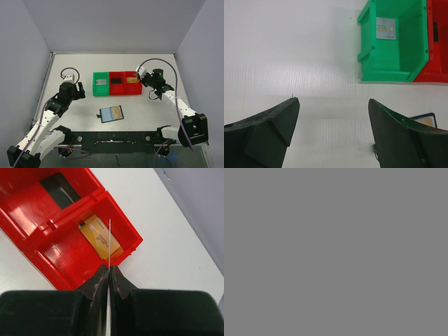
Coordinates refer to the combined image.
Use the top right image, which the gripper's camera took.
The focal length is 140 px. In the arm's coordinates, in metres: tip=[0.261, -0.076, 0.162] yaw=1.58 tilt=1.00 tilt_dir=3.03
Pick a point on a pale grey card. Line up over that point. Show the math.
Pale grey card: at (385, 28)
Where the gripper would land: (323, 99)
Offset right in the image ≈ 0.148 m
Offset up in the image ≈ 0.173 m
Image right, in the arm's axes = (cos(yaw), sin(yaw)) = (cos(1.58), sin(1.58)) = (-0.009, 1.000)
Image up, in the arm's axes = (-sin(yaw), cos(yaw)) = (-1.000, -0.009)
Move = offset right * image right + offset up * image up = 0.148 * (-0.009, 1.000) + 0.173 * (-1.000, -0.009) = (-0.174, 0.146) m
Target = tip + move = (0.261, -0.076) + (-0.174, 0.146) = (0.087, 0.070) m
Distance to move = sqrt((-0.174)^2 + 0.146^2) = 0.227 m
Lined up to begin with (within 0.02 m)? 0.227 >= 0.02, so no
